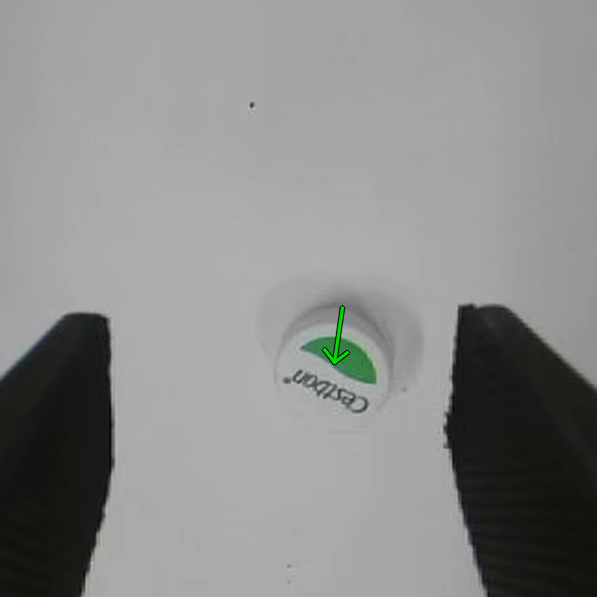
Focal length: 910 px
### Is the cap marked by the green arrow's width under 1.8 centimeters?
No

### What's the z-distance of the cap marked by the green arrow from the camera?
Close to 23.8 centimeters.

